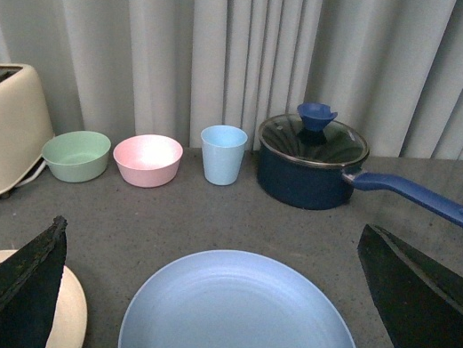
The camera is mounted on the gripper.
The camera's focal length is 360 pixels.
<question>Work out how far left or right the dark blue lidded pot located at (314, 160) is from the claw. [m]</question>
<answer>Right 0.18 m.</answer>
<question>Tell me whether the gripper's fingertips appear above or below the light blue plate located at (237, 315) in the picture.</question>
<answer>Above.</answer>
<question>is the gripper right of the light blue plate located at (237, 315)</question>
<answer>Nope.</answer>
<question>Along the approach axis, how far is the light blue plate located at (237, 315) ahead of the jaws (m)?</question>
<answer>0.17 m.</answer>
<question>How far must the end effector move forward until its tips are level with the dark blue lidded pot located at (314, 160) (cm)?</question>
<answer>36 cm.</answer>
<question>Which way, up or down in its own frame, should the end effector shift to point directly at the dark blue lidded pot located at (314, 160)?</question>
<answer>Down.</answer>
